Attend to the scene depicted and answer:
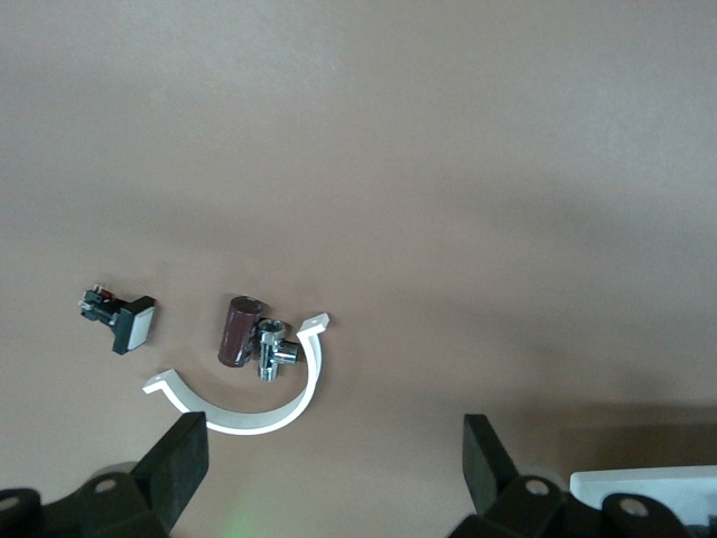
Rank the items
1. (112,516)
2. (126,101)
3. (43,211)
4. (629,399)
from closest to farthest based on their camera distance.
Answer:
1. (112,516)
2. (126,101)
3. (43,211)
4. (629,399)

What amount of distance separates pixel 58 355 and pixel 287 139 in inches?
12.93

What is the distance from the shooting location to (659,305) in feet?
1.258

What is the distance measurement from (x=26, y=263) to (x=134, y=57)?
22.4 centimetres

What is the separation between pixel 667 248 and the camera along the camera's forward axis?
0.365 metres

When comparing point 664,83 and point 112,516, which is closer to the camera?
point 112,516

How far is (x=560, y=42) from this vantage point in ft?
1.039

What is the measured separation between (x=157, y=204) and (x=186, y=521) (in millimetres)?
382

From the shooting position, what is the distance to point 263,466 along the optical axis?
475 millimetres

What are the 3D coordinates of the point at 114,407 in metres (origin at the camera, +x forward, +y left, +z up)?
(0.460, 0.264, -0.143)

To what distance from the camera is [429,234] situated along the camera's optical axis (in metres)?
0.374

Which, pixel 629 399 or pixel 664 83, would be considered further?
pixel 629 399

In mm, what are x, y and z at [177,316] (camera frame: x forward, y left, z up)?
(417, 178, -41)

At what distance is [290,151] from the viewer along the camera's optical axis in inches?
14.03

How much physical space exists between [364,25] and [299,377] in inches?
12.37

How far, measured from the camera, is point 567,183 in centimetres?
35.2

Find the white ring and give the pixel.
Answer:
[247,423]

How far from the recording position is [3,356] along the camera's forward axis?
44.6cm
